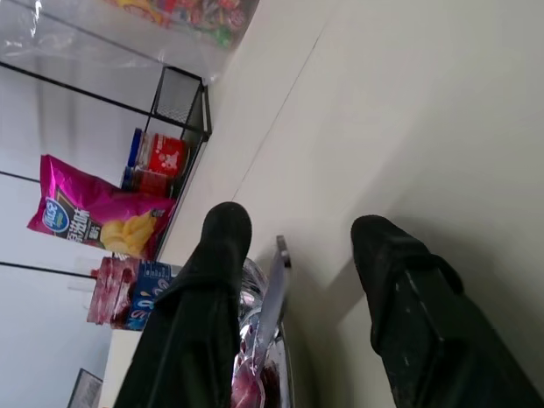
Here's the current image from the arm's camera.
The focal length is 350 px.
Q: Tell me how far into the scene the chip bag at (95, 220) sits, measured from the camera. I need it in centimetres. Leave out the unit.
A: 48.6
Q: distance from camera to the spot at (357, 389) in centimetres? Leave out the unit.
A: 10.2
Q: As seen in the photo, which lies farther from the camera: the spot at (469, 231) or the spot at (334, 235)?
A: spot at (334, 235)
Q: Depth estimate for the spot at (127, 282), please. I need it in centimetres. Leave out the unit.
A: 27.5
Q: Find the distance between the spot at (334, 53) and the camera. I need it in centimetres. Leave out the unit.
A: 18.4
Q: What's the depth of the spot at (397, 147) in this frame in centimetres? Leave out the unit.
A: 11.9
